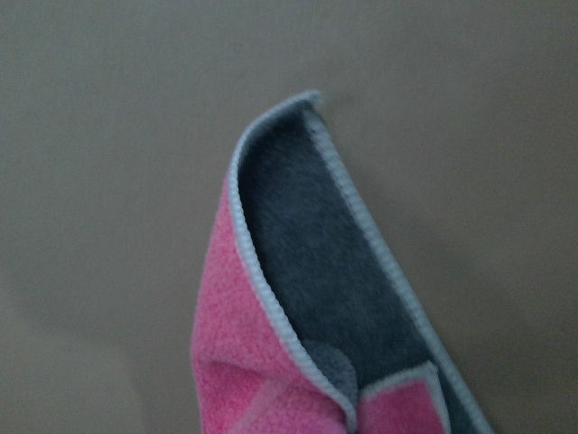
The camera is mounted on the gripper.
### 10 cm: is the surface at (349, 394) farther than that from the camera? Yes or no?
yes

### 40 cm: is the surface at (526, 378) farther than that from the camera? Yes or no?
no

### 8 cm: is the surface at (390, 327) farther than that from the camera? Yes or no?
yes

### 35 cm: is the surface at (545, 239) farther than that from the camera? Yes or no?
no

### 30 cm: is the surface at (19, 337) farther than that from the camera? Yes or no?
no

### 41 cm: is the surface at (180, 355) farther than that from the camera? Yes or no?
no

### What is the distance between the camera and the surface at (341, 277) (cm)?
16.9

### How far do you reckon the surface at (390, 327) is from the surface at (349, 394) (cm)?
3.1

